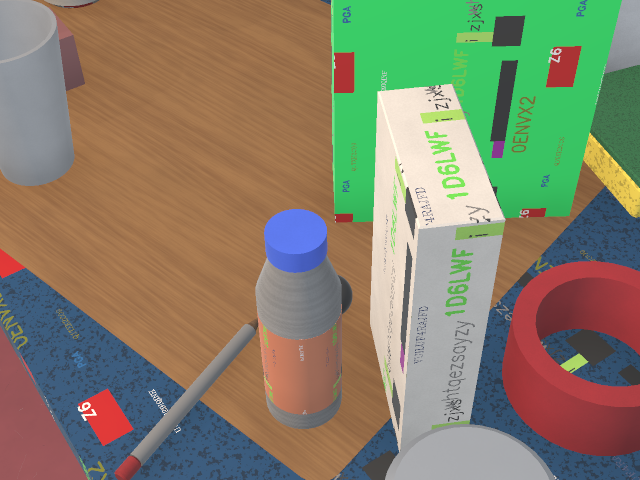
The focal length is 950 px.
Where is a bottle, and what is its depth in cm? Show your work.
Pixel: (300, 321)
Opposite edges: (258, 319), (341, 319)
Apparent size = 341 - 258 = 83 px
True size ≈ 4.2 cm
Depth = focal length · true size / apparent size = 950 · 4.2 / 83 = 48.1 cm
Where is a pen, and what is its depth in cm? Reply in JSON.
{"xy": [186, 402], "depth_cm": 54.2}
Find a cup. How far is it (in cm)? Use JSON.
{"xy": [32, 96], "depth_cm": 62.2}
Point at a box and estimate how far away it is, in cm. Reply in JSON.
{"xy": [430, 258], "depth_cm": 41.1}
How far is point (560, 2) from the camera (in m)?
0.528
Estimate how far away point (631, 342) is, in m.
0.572
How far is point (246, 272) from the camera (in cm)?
62.1
